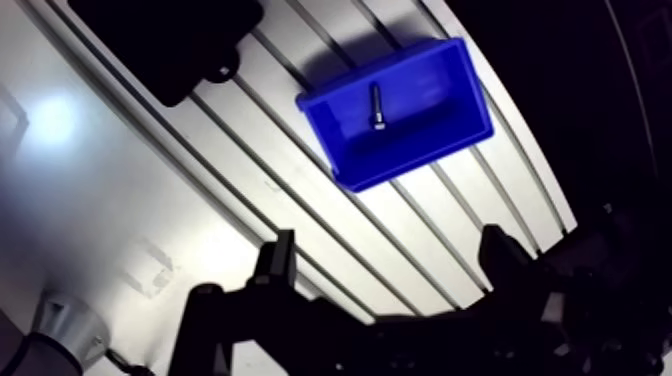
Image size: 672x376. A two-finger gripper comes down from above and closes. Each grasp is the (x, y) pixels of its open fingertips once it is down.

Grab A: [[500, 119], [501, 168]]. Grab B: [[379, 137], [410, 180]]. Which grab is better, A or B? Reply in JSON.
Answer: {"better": "B", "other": "misses"}

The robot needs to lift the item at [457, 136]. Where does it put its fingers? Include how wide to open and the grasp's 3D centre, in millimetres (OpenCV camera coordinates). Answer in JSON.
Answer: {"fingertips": [[381, 50], [395, 74]], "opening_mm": 27, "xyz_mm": [63, -122, 343]}

